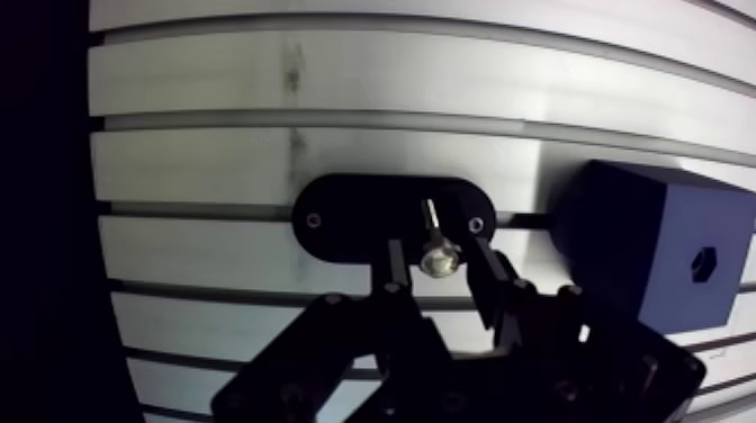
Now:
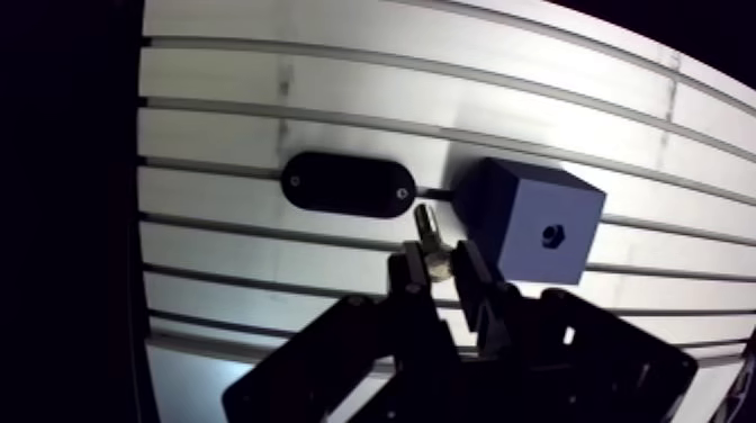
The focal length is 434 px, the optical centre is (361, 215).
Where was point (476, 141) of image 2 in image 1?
[574, 138]
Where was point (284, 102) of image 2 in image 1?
[292, 103]
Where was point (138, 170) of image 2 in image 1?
[100, 222]
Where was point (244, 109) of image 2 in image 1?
[235, 120]
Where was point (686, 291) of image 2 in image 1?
out of view
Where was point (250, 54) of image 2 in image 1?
[236, 37]
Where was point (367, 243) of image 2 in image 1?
[432, 302]
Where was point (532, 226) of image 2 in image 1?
[679, 255]
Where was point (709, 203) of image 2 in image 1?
out of view
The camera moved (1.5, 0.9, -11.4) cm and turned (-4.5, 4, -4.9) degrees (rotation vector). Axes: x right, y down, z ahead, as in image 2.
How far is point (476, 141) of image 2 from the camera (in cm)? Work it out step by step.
In image 1: (574, 138)
Lens distortion: too large to triangulate
Depth by eye: about 33.7 cm
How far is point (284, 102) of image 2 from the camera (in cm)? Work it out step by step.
In image 1: (292, 103)
Lens distortion: small
With the camera's turn undone = (292, 103) rotated by (4.5, -4, 4.9) degrees = (270, 57)
Disparity in y = 57 - 102 = -45 px
Pixels from centre = 57 - 215 = -158 px
Depth = (focal length * move down - pixels from centre * move ahead) / disparity = (434 * 0.9 - (-158) * (-11.4)) / (-45) = (390.6 - 1801.2) / (-45) = -1410.6 / (-45) = 31.3 cm
